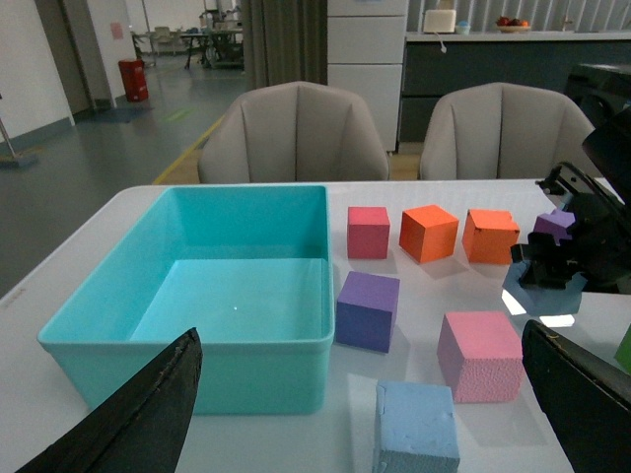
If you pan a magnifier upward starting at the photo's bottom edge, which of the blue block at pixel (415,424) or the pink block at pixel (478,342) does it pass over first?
the blue block
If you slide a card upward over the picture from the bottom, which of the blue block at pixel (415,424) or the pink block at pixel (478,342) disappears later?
the pink block
